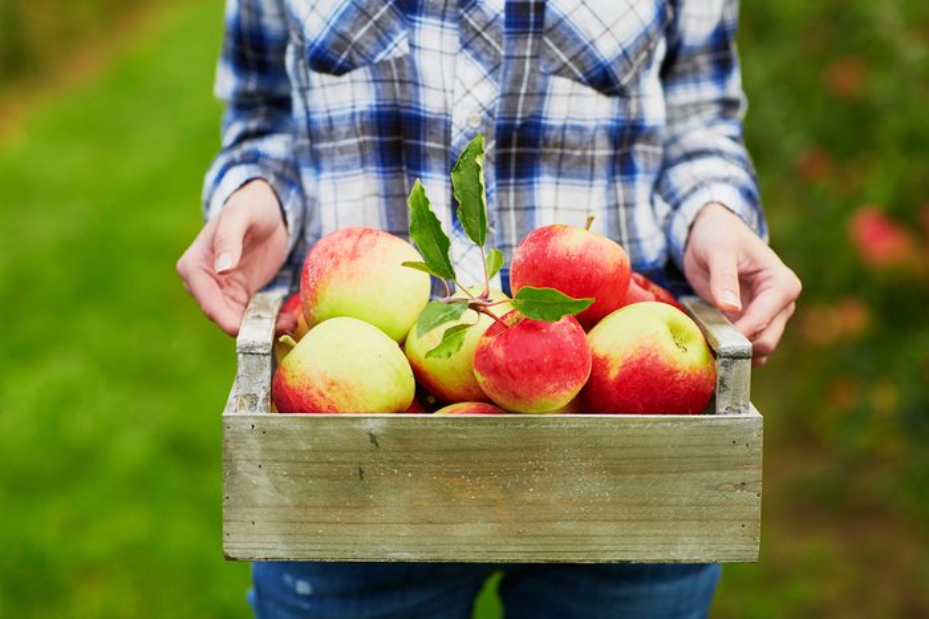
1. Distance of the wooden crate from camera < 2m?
Yes.
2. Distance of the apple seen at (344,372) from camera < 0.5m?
No.
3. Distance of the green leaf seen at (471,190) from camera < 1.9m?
Yes.
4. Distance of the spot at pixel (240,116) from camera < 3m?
Yes.
